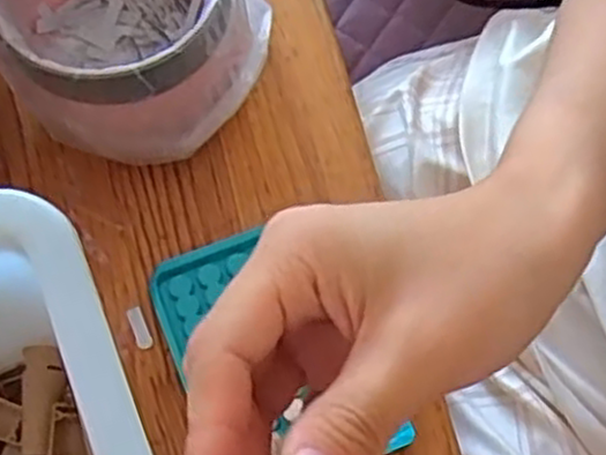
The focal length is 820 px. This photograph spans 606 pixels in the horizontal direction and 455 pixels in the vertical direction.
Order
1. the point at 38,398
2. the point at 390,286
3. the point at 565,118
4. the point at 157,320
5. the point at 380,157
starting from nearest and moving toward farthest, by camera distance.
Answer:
1. the point at 390,286
2. the point at 565,118
3. the point at 38,398
4. the point at 157,320
5. the point at 380,157

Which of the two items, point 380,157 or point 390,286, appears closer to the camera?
point 390,286

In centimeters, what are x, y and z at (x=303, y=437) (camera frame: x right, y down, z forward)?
(0.0, 4.8, 18.5)

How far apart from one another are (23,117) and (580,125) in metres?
0.32

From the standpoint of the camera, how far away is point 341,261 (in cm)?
19.9

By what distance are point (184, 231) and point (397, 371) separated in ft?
0.87

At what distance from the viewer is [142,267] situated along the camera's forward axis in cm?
42.8

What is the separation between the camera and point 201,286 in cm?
42.2

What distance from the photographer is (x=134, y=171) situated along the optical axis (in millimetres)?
448

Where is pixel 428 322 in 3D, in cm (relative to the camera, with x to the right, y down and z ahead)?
(2.9, 2.2, 19.1)

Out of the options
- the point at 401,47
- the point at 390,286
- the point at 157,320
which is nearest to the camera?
the point at 390,286

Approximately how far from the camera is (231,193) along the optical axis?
0.45 m

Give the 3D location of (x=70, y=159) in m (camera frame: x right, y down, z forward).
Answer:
(-0.126, -0.036, 0.452)

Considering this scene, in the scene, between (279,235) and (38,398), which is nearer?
(279,235)

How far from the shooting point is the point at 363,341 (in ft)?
0.65

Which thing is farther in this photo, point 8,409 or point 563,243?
point 8,409

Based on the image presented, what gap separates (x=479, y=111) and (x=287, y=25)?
0.391 ft

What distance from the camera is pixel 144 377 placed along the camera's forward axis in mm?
410

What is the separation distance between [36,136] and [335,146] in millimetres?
163

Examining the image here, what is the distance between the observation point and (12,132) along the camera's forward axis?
1.503 feet

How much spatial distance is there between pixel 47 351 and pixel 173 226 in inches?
3.84

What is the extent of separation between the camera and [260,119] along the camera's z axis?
18.19 inches
